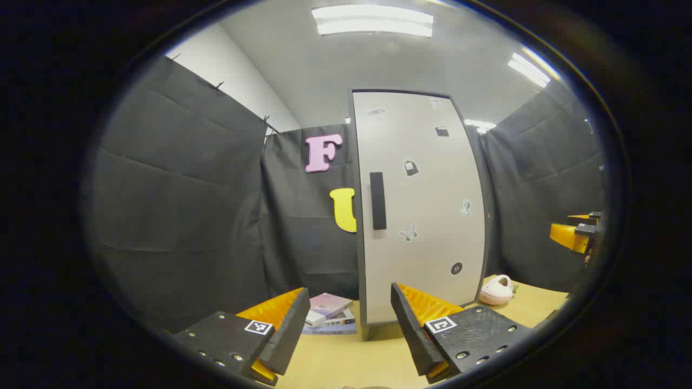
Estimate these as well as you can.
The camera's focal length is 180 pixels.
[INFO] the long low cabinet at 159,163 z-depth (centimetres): not in this picture
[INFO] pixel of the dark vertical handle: 378,201
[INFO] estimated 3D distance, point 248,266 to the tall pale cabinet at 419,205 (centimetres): 99.2
